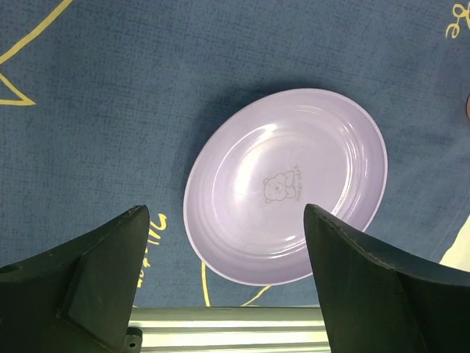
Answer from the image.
Question: Would a 60 millimetres advance of the TCP along its approach vector fall short of the lilac plate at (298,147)? Return a boolean.
Answer: True

Question: Need the left-right offset of the lilac plate wrt the fingertips. Measure in mm.
Answer: right 68

